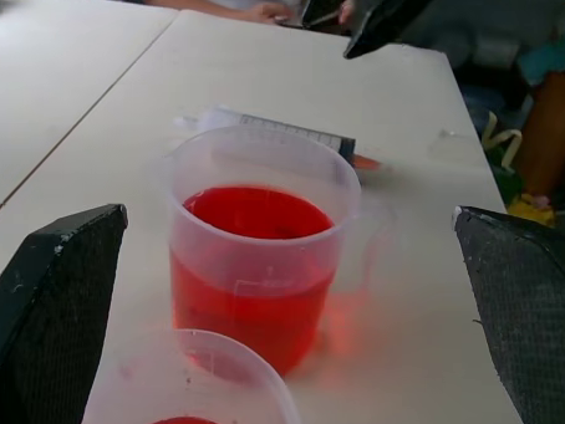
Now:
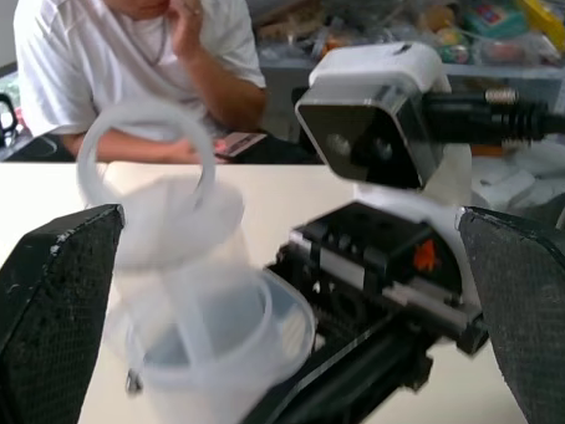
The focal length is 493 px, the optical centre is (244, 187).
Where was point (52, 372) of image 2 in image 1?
on the gripper
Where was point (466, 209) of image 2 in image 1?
on the gripper
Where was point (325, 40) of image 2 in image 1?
out of view
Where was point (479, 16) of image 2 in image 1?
out of view
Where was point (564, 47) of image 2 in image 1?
out of view
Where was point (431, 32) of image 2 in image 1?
out of view
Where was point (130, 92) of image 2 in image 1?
out of view
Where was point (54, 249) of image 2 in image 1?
on the gripper
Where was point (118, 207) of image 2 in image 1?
on the gripper
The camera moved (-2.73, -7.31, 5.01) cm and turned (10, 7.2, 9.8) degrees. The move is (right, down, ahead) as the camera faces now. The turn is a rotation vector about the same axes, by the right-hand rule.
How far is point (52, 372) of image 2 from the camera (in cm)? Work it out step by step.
Same point in image 1: it moves with the camera, so can't triangulate
Depth ≈ 6.8 cm
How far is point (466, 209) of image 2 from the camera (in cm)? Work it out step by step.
Same point in image 1: it moves with the camera, so can't triangulate
Depth ≈ 10.1 cm
